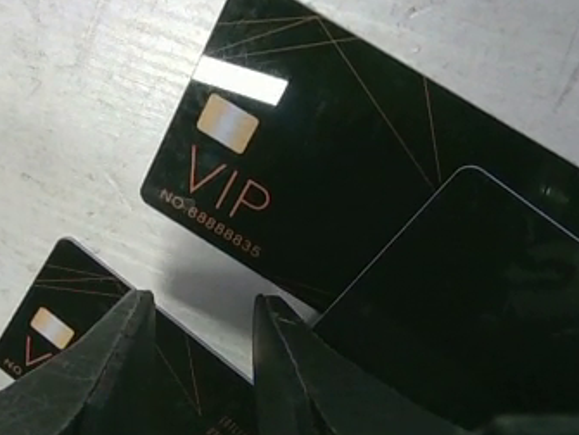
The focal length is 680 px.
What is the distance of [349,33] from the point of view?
12.1cm

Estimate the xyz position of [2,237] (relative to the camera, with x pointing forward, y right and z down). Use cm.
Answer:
(16.2, -7.1, 0.5)

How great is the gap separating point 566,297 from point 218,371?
0.254ft

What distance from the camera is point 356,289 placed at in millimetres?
141

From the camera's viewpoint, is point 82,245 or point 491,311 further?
point 82,245

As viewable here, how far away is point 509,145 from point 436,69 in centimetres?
1.8

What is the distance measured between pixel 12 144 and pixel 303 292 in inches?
2.90

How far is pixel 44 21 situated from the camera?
134 millimetres

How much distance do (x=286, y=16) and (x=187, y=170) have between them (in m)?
0.04

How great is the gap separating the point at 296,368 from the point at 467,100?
56 millimetres

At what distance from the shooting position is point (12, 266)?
0.17 metres

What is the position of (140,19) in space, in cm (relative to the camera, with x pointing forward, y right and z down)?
(12.9, -2.9, -3.8)

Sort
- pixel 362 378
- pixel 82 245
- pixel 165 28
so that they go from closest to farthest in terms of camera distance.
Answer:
1. pixel 362 378
2. pixel 165 28
3. pixel 82 245

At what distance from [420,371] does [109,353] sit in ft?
0.23

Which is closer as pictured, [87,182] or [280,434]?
[280,434]

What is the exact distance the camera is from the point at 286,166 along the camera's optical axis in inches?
5.30

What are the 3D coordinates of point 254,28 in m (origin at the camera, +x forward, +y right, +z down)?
(0.124, -0.006, -0.035)

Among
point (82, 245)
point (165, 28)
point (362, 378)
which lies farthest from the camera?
point (82, 245)

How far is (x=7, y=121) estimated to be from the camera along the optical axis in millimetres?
147

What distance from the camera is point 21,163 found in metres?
0.15

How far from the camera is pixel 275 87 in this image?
0.420ft

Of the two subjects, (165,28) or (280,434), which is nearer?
(280,434)

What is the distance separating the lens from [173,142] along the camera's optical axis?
0.14 m
